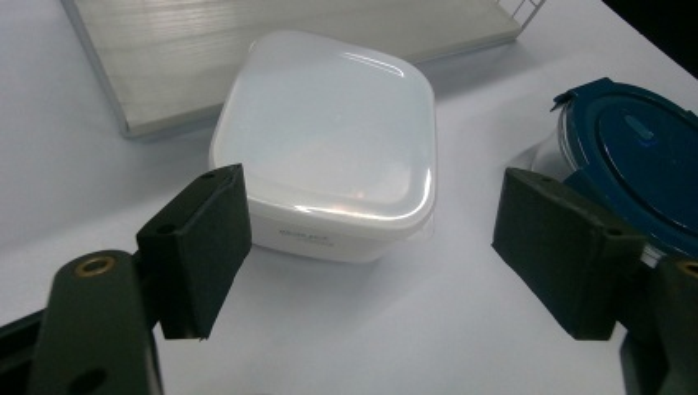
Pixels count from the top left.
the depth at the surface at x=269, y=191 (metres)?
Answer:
0.158
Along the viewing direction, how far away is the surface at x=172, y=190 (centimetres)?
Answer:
21.3
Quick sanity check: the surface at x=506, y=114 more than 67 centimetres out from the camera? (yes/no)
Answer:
no
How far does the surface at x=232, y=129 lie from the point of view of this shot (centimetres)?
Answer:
16.9
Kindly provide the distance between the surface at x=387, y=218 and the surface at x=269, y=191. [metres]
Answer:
0.055
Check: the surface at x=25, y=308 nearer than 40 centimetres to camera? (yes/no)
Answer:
yes
